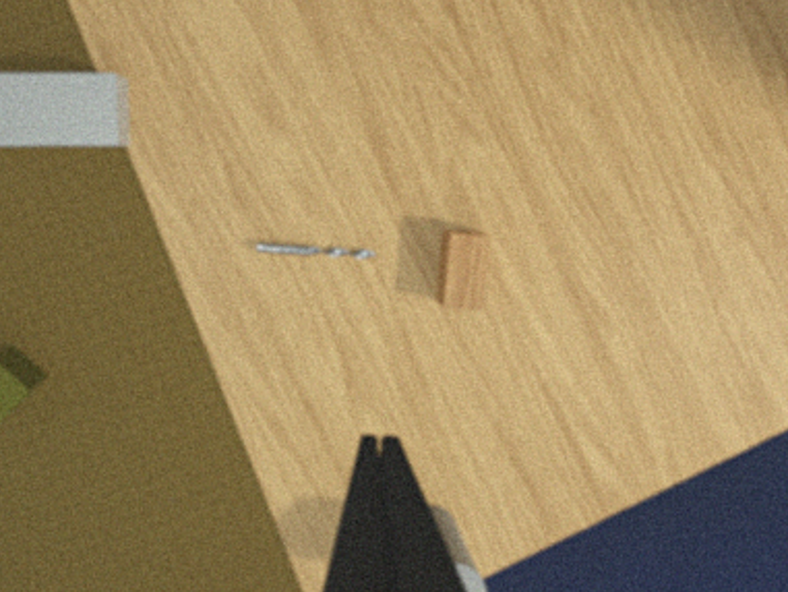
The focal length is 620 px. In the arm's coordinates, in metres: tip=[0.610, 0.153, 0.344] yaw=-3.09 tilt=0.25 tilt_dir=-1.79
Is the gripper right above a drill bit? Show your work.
Drill bit: pixel (311, 251)
Where the gripper would land: (318, 253)
Error right in the picture: about -0.005 m
Error up in the picture: about 0.000 m
Picture right, in the arm's axes = (cos(yaw), sin(yaw)) = (cos(-3.09), sin(-3.09)) = (-0.999, -0.052)
Picture up, in the arm's axes = (-sin(yaw), cos(yaw)) = (0.052, -0.999)
Move = error right * picture right + error up * picture up = -0.005 * (-0.999, -0.052) + 0.000 * (0.052, -0.999) = (0.005, 0.000) m
New position = tip + move = (0.610, 0.153) + (0.005, 0.000) = (0.615, 0.153) m
Length of the move = sqrt(0.005^2 + 0.000^2) = 0.005 m
Lined up (within 0.02 m)? 0.005 < 0.02, so yes
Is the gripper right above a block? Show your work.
Block: pixel (462, 270)
Where the gripper would land: (318, 253)
Error right in the picture: about 0.086 m
Error up in the picture: about -0.006 m
Picture right, in the arm's axes = (cos(yaw), sin(yaw)) = (cos(-3.09), sin(-3.09)) = (-0.999, -0.052)
Picture up, in the arm's axes = (-sin(yaw), cos(yaw)) = (0.052, -0.999)
Move = error right * picture right + error up * picture up = 0.086 * (-0.999, -0.052) + (-0.006) * (0.052, -0.999) = (-0.086, 0.002) m
New position = tip + move = (0.610, 0.153) + (-0.086, 0.002) = (0.524, 0.155) m
Length of the move = sqrt((-0.086)^2 + 0.002^2) = 0.086 m
Lined up (within 0.02 m)? 0.086 >= 0.02, so no
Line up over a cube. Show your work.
Cube: pixel (3, 383)
Where the gripper would land: (318, 253)
Error right in the picture: about -0.183 m
Error up in the picture: about -0.079 m
Picture right, in the arm's axes = (cos(yaw), sin(yaw)) = (cos(-3.09), sin(-3.09)) = (-0.999, -0.052)
Picture up, in the arm's axes = (-sin(yaw), cos(yaw)) = (0.052, -0.999)
Move = error right * picture right + error up * picture up = -0.183 * (-0.999, -0.052) + (-0.079) * (0.052, -0.999) = (0.179, 0.088) m
New position = tip + move = (0.610, 0.153) + (0.179, 0.088) = (0.789, 0.241) m
Length of the move = sqrt(0.179^2 + 0.088^2) = 0.199 m
Lined up already (within 0.02 m)? 0.199 >= 0.02, so no
